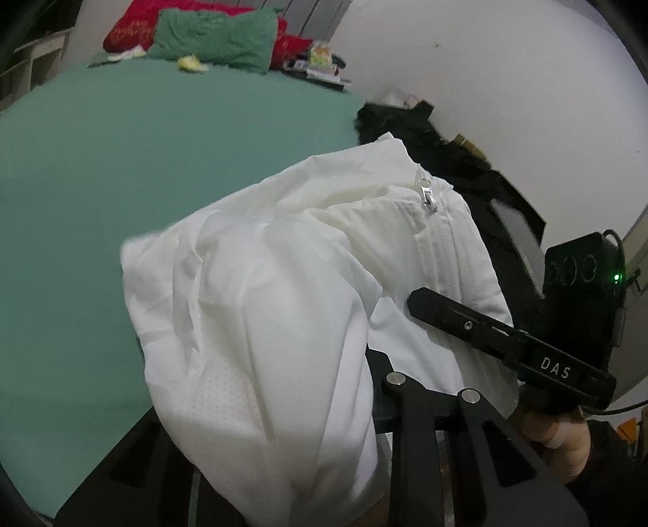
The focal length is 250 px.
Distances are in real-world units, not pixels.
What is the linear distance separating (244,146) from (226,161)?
67mm

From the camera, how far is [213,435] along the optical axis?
5.2cm

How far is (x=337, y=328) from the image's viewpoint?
0.252 ft

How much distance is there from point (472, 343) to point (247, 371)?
127 mm

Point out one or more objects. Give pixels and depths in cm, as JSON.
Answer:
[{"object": "white zip-up jacket", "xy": [283, 304], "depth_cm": 7.8}, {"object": "green bed sheet", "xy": [141, 154], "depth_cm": 25.4}]

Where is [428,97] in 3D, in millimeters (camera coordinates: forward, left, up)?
(1775, -989, 1542)

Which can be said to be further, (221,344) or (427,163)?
(427,163)

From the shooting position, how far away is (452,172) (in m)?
0.461

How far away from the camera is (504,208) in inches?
17.22

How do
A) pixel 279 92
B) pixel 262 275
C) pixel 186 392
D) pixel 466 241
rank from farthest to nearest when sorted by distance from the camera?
pixel 279 92
pixel 466 241
pixel 262 275
pixel 186 392

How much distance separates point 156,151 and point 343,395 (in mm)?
371

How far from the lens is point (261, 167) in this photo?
0.336 metres

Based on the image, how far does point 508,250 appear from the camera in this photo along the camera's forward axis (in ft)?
1.221

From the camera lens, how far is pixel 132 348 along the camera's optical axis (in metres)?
0.137

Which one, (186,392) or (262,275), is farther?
(262,275)

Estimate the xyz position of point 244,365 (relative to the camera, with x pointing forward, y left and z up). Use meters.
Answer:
(0.068, 0.023, -0.029)

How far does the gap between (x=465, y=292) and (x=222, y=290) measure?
14.7 cm

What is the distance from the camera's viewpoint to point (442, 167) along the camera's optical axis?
1.514ft
